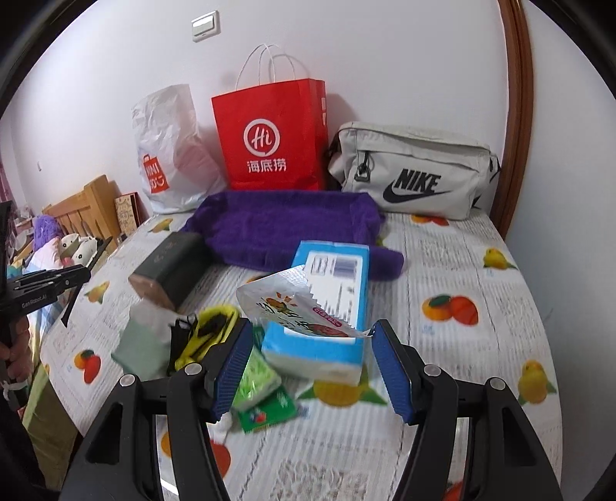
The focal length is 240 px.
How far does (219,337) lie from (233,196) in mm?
387

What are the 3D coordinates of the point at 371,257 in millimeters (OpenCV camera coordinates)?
(78, -6, 310)

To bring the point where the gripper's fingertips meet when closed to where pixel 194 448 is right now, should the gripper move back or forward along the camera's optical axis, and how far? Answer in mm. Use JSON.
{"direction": "back", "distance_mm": 90}

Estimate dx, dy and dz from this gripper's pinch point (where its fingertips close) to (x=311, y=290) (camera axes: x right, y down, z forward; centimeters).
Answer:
(-0.2, -0.8, 11.0)

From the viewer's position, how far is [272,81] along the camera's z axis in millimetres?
456

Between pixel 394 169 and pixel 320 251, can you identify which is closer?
pixel 320 251

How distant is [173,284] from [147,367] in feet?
0.42

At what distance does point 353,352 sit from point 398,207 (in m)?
0.35

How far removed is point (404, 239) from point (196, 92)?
2.179 feet

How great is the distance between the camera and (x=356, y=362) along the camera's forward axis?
18.1 centimetres

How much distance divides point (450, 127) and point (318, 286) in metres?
0.52

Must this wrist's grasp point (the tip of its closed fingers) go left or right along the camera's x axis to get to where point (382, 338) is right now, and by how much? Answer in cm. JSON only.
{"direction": "right", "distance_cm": 3.0}

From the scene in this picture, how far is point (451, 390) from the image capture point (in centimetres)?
5.8

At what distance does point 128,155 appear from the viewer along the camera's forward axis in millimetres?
643

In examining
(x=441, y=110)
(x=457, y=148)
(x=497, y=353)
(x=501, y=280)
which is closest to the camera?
(x=497, y=353)

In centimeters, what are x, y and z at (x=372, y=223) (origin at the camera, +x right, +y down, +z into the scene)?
(9.8, -6.3, 37.8)

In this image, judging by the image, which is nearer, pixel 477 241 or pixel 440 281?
pixel 440 281

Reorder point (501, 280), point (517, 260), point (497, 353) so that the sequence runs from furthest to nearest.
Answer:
point (517, 260)
point (501, 280)
point (497, 353)

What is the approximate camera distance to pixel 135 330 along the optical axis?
0.694ft

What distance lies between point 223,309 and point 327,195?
12.64 inches

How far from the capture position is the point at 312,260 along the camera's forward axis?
0.895 feet

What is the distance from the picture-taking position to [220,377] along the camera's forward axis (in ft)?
0.23

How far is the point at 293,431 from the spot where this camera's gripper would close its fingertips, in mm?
131

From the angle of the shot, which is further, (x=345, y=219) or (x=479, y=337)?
(x=345, y=219)

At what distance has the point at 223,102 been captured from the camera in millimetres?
402

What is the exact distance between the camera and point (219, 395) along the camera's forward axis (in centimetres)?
6.4

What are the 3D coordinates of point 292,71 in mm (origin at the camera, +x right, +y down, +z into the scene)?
(-48, -459, 433)
